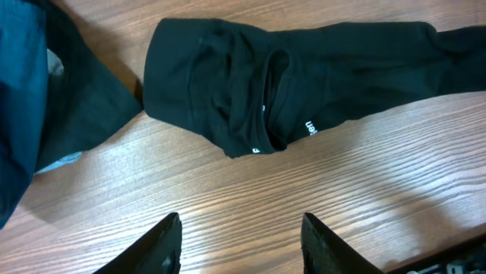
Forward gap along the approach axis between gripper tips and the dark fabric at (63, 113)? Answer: Approx. 19 centimeters.
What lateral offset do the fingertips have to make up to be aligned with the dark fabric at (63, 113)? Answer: It comes to 20 centimeters left.
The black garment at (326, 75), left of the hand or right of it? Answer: Right, I think.
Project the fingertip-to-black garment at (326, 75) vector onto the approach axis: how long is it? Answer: Looks like 28 centimeters.
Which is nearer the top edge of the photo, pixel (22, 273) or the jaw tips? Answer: The jaw tips are closer to the top edge than pixel (22, 273).
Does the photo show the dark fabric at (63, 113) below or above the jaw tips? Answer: The dark fabric at (63, 113) appears above the jaw tips in the photo.
